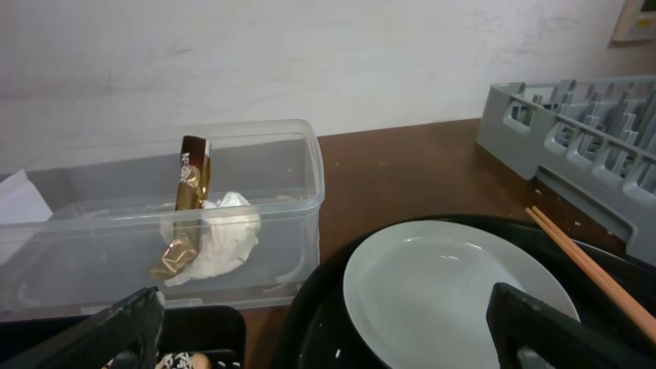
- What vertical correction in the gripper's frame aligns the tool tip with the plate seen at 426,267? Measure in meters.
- Down by 0.146 m
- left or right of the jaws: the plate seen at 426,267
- Right
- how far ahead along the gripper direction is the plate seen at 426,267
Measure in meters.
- 0.190 m
